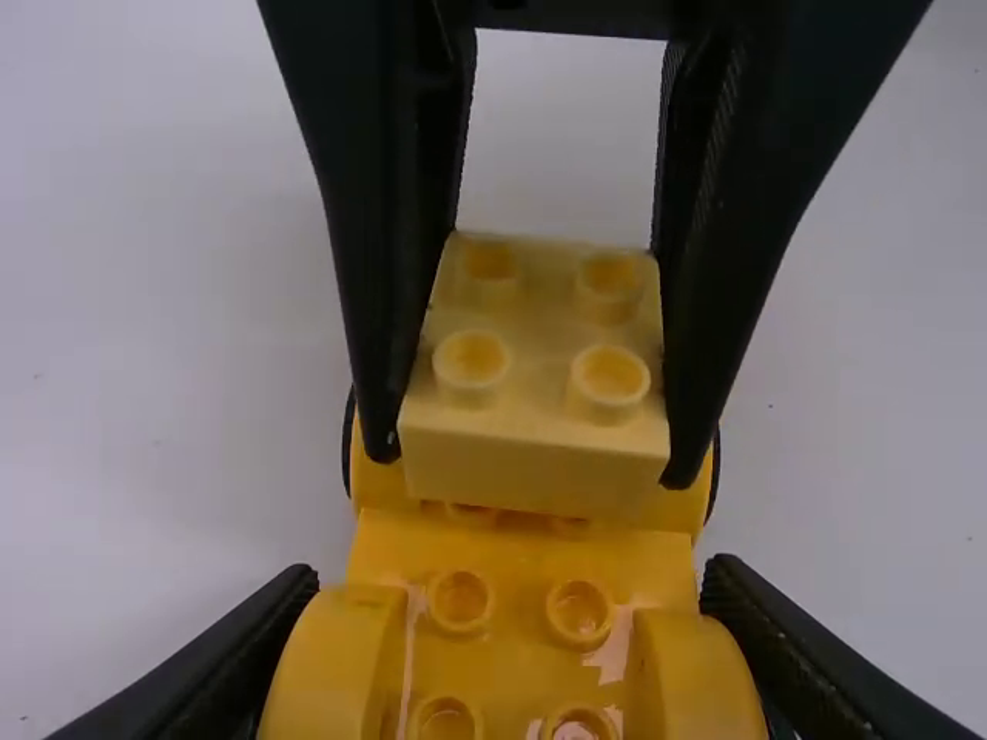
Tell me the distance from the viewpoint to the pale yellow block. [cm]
7.5 centimeters
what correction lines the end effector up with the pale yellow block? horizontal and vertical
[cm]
right 0.3 centimeters, then up 4.0 centimeters
